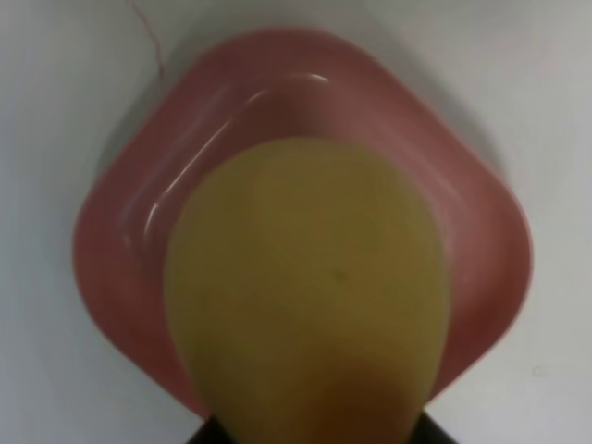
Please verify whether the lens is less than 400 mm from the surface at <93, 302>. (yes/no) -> yes
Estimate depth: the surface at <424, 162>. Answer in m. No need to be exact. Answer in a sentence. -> The surface at <424, 162> lies at roughly 0.18 m from the camera.
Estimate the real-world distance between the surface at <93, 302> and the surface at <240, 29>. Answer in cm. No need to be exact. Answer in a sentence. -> The real-world distance between the surface at <93, 302> and the surface at <240, 29> is approximately 10 cm.
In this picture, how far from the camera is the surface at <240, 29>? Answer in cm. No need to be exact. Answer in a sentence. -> The depth of the surface at <240, 29> is 18 cm.
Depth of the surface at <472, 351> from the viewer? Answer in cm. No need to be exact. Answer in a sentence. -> Looking through the camera, the surface at <472, 351> is about 20 cm away.
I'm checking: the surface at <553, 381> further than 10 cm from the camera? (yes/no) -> yes
